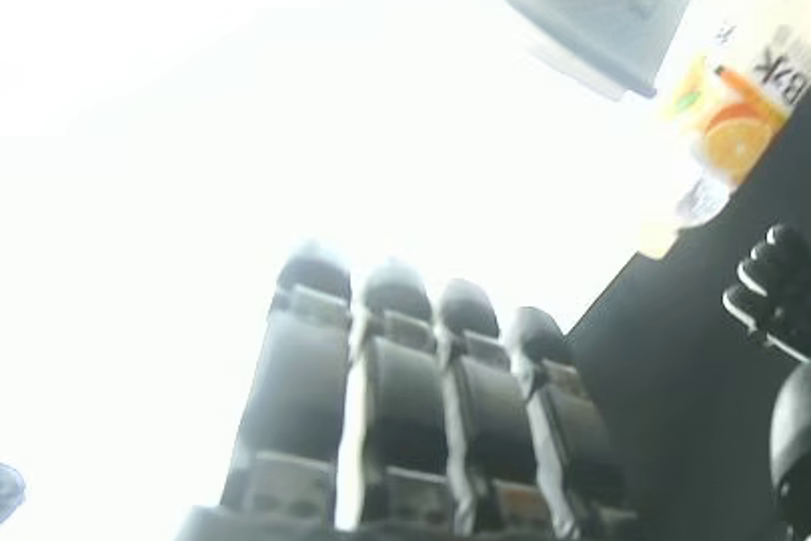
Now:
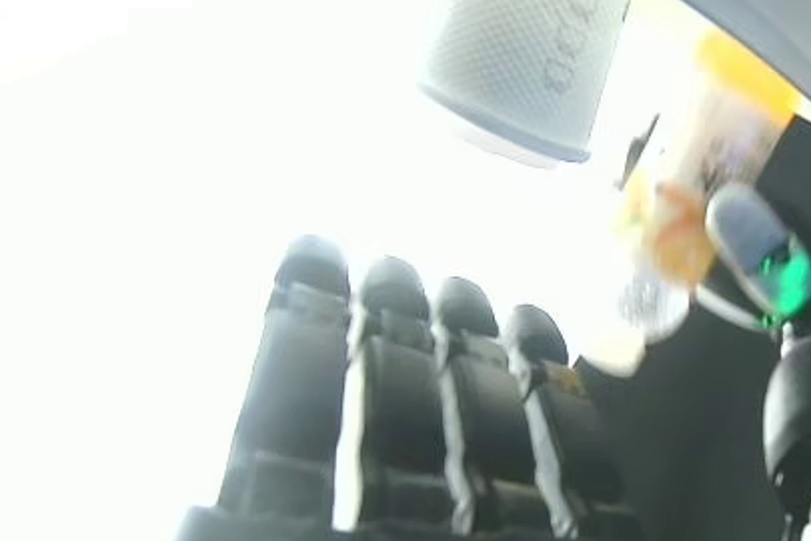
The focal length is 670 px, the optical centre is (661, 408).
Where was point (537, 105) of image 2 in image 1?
[620, 27]
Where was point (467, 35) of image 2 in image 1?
out of view
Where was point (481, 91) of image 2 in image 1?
[565, 2]
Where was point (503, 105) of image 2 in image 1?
[586, 21]
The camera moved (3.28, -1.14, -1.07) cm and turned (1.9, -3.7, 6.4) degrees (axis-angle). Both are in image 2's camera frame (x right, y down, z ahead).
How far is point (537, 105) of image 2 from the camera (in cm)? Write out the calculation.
Same point in image 1: (620, 27)
Lens distortion: small
With the camera's turn undone = (620, 27) rotated by (-1.9, 3.7, -6.4) degrees = (624, 62)
Parallax in x = 624 - 537 = 87 px
Pixels from centre = 624 - 661 = -37 px
Depth = (focal length × move right - pixels from centre × move ahead) / parallax = (670 × 3.28 - (-37) × (-1.07)) / 87 = (2197.6 - 39.59) / 87 = 2158.01 / 87 = 24.8 cm
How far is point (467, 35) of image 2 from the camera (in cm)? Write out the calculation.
Same point in image 1: out of view, so can't triangulate
Depth ≈ 24.3 cm
